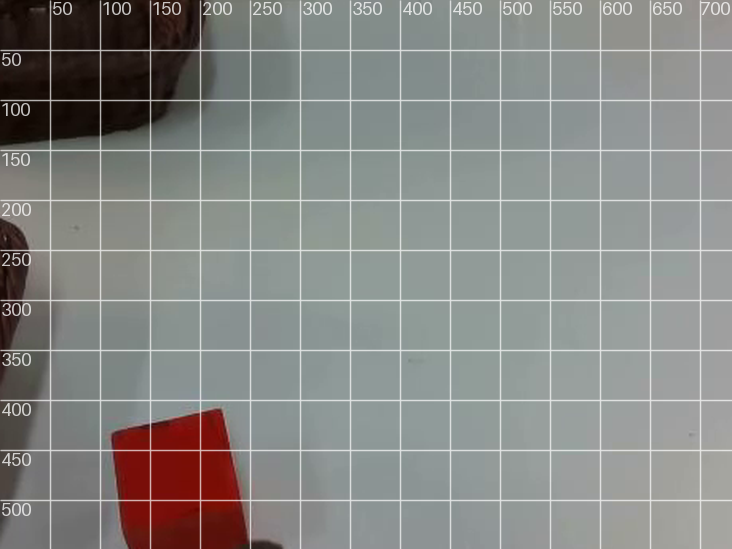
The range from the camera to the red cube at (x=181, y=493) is 38.4 cm.
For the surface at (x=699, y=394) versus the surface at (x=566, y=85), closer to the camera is the surface at (x=699, y=394).
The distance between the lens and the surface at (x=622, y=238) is 55.3 cm.
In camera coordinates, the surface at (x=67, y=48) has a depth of 67.0 cm.
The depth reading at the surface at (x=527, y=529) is 42.6 cm.
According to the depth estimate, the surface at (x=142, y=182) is 59.2 cm from the camera.
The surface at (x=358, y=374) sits 48.8 cm from the camera.
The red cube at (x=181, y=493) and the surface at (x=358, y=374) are 13.1 cm apart.
